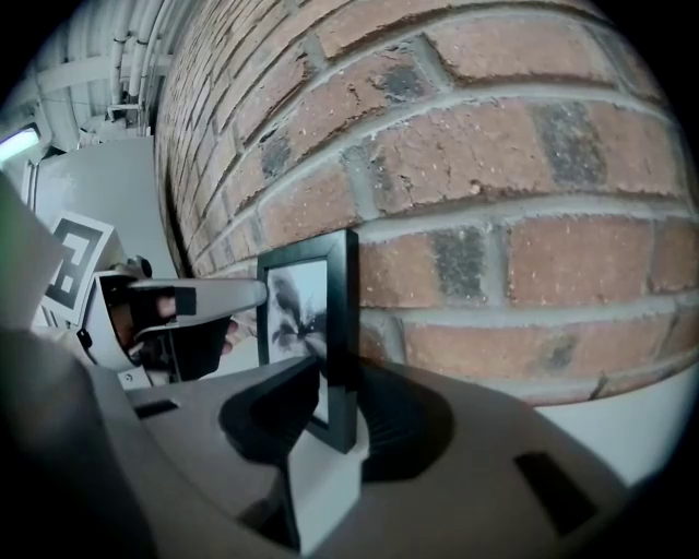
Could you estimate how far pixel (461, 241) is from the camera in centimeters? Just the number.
7.1
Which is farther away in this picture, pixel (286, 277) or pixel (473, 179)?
pixel (286, 277)
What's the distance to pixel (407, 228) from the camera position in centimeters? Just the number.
8.4
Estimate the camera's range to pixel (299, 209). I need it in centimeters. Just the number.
11.9
